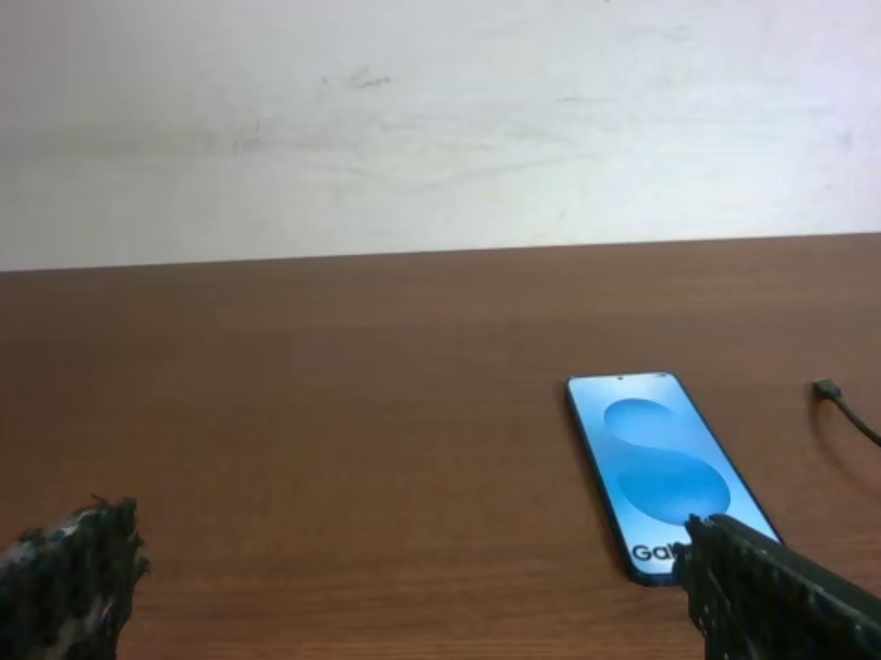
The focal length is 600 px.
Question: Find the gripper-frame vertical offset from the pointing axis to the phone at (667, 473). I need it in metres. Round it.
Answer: 0.14 down

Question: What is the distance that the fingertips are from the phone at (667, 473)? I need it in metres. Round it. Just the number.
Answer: 0.27

